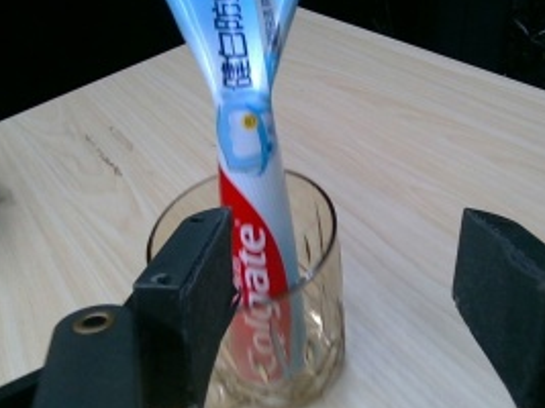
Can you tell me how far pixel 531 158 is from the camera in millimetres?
327

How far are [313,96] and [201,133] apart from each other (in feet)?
0.381

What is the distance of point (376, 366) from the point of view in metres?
0.231

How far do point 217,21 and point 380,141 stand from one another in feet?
0.798

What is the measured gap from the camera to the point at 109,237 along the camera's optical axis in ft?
1.110

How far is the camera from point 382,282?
268mm

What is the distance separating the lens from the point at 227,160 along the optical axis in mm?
160

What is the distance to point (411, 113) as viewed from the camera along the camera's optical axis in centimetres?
39.4

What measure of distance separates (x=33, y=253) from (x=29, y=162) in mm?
133

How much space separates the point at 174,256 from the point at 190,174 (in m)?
0.305

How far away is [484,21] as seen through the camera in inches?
51.74

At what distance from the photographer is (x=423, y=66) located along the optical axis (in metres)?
0.451

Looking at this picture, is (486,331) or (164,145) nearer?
(486,331)

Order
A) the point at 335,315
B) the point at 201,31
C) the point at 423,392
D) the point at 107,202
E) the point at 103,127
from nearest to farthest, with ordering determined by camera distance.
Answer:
the point at 201,31
the point at 335,315
the point at 423,392
the point at 107,202
the point at 103,127

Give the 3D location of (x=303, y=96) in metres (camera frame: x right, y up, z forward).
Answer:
(0.031, 0.107, 0.443)

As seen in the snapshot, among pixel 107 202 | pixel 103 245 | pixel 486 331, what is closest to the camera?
pixel 486 331

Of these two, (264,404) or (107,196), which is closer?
(264,404)

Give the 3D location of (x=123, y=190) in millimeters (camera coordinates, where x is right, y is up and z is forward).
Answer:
(-123, 11, 377)

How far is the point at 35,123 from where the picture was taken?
1.603 ft

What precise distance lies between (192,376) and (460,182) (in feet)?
0.962

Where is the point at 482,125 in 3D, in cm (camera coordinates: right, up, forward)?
(17.9, 6.7, 36.5)

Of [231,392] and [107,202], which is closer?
[231,392]

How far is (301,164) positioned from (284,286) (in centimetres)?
19.8
